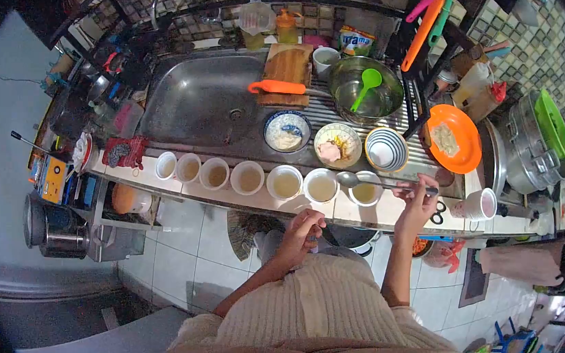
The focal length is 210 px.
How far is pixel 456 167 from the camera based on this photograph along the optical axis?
457 mm

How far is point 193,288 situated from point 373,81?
160.8 cm

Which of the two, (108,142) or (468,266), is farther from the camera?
(468,266)

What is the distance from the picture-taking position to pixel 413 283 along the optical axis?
3.787 ft

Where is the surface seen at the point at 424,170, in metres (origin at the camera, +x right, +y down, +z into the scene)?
(0.386, -0.016, 0.479)

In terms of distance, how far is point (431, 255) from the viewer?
3.624 ft

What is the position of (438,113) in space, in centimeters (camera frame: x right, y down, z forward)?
(45.9, -18.7, 47.6)

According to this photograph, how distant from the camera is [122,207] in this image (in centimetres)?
110.5

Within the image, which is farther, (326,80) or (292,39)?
(292,39)

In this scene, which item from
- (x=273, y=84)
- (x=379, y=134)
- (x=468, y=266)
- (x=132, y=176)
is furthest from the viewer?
(x=468, y=266)

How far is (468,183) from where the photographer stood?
0.446 metres

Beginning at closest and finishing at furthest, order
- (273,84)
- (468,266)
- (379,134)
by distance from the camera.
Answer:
1. (273,84)
2. (379,134)
3. (468,266)

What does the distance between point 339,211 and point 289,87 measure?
0.296 metres

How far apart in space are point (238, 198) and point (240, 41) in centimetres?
55.4

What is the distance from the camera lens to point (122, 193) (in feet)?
3.727

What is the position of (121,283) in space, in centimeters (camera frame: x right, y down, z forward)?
(-140.3, 92.3, 124.3)

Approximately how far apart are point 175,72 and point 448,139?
3.367 ft

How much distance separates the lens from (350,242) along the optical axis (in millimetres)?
1065

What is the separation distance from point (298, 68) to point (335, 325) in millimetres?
586

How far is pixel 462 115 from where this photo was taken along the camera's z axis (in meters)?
0.439

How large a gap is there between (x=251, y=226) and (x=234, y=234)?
153 mm

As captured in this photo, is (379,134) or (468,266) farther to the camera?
(468,266)

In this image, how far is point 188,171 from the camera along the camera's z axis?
454mm
